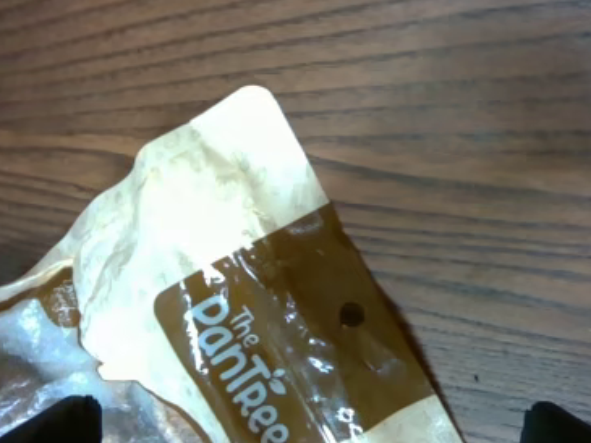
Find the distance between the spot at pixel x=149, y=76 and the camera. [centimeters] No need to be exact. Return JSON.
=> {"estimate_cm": 18}
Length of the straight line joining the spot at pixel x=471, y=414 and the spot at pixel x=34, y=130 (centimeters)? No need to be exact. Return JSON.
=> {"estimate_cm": 19}
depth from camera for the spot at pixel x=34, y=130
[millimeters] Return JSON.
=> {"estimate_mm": 205}
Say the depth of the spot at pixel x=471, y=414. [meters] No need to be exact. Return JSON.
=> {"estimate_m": 0.16}
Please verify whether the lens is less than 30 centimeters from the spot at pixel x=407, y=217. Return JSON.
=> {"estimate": true}
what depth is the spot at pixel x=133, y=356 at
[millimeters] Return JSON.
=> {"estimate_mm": 179}
